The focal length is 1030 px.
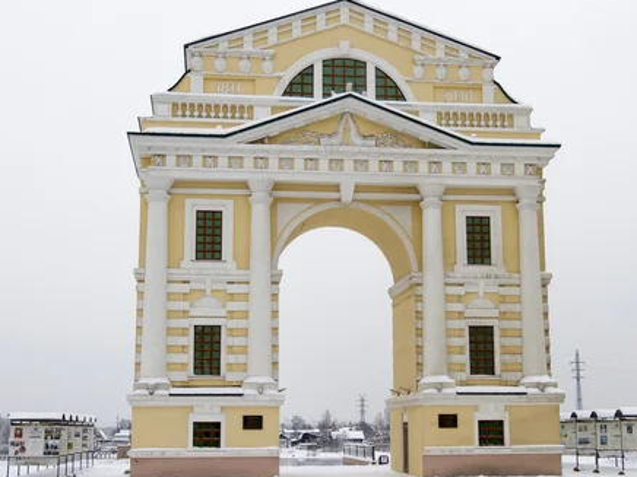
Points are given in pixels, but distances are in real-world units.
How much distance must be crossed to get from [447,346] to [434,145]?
7.93m

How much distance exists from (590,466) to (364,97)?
65.7ft

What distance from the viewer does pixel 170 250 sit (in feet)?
129

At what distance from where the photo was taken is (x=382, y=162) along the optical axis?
131ft

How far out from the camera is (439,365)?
3885cm

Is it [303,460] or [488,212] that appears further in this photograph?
[303,460]

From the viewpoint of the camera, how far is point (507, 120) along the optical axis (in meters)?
42.4

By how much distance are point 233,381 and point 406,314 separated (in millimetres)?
8615

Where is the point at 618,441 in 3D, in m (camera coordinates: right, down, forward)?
(12.75, 8.62, 43.40)

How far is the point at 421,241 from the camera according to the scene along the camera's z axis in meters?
40.8

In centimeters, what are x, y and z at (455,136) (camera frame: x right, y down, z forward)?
(535, -401, 4005)

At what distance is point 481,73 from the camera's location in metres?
43.7

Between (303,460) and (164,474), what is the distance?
23682 mm

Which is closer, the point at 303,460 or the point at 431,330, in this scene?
the point at 431,330

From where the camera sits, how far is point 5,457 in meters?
63.8

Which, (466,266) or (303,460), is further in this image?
(303,460)

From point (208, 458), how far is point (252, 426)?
1925 millimetres

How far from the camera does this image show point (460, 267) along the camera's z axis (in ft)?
133

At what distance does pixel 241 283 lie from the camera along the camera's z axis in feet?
128

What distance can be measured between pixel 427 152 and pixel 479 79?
5643mm

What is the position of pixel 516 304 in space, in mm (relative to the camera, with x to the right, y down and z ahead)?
(7801, 2590, 40304)
